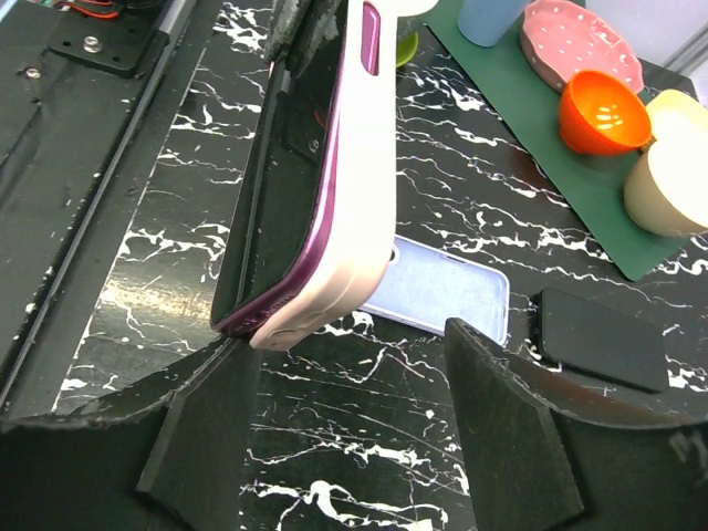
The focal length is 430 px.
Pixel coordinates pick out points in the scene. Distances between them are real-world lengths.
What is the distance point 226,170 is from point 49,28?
0.201 meters

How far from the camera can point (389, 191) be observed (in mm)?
77

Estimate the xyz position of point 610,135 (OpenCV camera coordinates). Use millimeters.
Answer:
(297, -159, 507)

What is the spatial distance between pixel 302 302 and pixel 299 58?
0.276ft

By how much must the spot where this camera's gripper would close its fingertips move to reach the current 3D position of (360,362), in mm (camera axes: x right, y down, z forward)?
(3, 53, 190)

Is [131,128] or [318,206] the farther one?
[131,128]

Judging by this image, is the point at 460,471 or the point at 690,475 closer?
the point at 690,475

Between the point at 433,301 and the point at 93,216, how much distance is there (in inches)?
11.02

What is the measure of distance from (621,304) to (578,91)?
25.5 cm

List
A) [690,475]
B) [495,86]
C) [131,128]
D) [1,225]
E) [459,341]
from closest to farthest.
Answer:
[690,475]
[459,341]
[1,225]
[131,128]
[495,86]

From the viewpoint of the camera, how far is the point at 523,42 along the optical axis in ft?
1.870

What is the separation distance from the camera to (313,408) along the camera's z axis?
12.39 inches

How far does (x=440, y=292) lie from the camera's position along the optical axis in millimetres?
383

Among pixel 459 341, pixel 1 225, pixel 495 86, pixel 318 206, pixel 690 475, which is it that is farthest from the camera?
pixel 495 86

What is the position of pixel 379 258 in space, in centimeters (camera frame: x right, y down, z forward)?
(0.4, -0.2, 7.4)

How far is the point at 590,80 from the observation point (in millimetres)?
508

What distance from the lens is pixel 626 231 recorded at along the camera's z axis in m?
0.494

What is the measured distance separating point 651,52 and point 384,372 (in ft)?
2.434

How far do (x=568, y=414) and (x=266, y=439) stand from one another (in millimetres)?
265

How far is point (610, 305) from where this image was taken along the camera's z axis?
1.455 feet

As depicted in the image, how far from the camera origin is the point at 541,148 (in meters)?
0.510

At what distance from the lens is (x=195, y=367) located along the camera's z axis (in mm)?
99

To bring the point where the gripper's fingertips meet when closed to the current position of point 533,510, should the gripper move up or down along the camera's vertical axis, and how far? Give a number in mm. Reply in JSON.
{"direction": "down", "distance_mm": 23}

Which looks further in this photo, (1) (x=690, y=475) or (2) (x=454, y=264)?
(2) (x=454, y=264)

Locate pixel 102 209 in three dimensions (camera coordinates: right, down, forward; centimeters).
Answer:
(-19.8, -4.7, 33.1)

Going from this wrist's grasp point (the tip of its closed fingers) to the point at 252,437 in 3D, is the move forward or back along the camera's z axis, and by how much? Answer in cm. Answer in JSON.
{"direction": "forward", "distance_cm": 14.6}

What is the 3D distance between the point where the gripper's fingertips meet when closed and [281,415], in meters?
0.186
